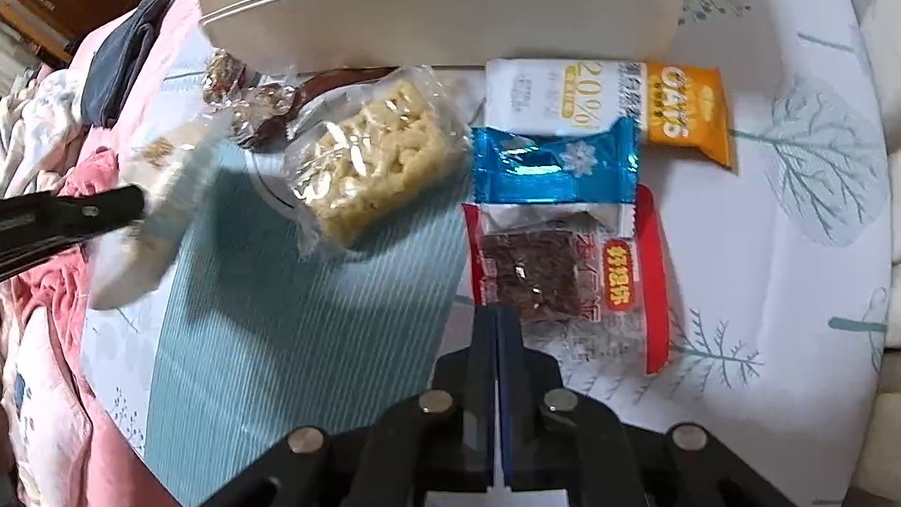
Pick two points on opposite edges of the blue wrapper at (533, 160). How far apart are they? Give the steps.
Actual size ~ 7.2 cm
Endpoints: (473, 161), (637, 160)
Size in pixels = sqrt((637 - 473)**2 + (161 - 160)**2) = 164 px
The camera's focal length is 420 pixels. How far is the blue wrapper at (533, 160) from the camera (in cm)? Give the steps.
Depth = focal length * actual size / size in pixels = 420 * 7.2 / 164 = 18.4 cm
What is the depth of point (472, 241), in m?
0.185
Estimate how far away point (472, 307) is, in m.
0.193
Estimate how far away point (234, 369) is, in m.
0.215
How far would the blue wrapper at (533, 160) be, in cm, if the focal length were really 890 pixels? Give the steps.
Depth = focal length * actual size / size in pixels = 890 * 7.2 / 164 = 39.1 cm
